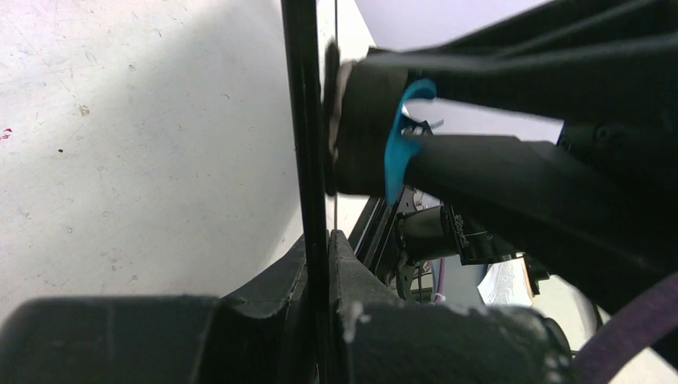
> What distance separates point (517,79) from the camera (inches)? A rough figure will do.
3 inches
> Point (468,80) and point (237,196): which is further from the camera?
point (237,196)
> What's the camera's distance to point (196,212) (inches)? A rough figure will do.
8 inches
> From where this photo was taken, how far away is point (441,221) (inches)? A rough figure will do.
15 inches
> Distance, point (468,80) to point (445,52) (inches)? A rough figure will do.
1 inch
> What's the depth to point (445,52) (inches)? A rough figure will do.
4 inches
> Can you tell how far point (632,280) is from the camera (inches)? A rough figure will do.
3 inches
> What is the direct line distance between point (517,79) and point (237,196) (inches)? A rough figure will do.
8 inches
